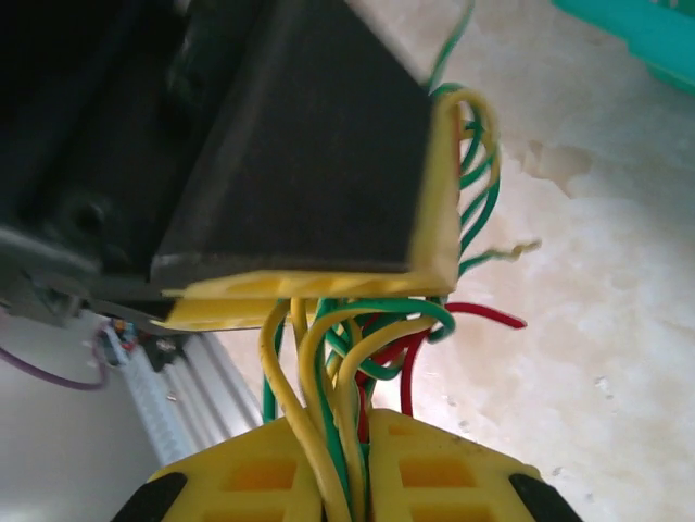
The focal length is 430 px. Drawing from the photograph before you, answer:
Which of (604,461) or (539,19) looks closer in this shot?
(604,461)

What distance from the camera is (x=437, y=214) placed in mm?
69

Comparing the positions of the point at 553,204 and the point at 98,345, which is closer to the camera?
the point at 553,204

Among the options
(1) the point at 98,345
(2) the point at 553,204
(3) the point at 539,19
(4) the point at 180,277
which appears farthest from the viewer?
(1) the point at 98,345

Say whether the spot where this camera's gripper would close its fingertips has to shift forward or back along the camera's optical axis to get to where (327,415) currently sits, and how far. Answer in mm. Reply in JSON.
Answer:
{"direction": "back", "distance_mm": 23}

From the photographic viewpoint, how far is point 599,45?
25.2 cm

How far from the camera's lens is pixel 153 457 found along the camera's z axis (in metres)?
0.415

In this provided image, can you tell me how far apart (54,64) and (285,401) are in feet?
0.180

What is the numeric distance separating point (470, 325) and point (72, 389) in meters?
0.494

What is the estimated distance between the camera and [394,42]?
33.4 cm

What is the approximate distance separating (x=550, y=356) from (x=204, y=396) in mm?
294

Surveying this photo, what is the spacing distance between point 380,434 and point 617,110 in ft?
0.825

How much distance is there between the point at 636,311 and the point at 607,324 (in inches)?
0.60

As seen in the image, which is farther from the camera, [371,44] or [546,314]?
[546,314]

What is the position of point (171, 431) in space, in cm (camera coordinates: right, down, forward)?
(-16.9, 15.8, 40.5)

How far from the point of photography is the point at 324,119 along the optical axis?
6.1cm

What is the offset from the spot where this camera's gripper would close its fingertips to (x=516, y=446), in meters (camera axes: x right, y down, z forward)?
(0.096, 0.068, 0.150)

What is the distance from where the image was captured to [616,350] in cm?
22.4

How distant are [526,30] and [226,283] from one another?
0.303 m

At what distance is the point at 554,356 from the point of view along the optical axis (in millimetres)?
240

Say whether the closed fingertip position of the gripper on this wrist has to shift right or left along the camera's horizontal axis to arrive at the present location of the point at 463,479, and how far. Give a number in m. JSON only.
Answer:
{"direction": "right", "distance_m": 0.017}

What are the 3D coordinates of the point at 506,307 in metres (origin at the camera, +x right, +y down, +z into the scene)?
(0.096, 0.025, 0.258)

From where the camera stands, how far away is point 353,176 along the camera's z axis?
0.203 ft

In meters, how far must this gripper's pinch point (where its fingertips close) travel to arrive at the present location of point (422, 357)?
0.196

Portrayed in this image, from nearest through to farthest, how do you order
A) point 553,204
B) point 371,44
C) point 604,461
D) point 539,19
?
point 371,44
point 604,461
point 553,204
point 539,19

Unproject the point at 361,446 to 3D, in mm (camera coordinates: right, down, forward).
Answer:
(2, 31, 73)

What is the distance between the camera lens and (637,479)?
0.211m
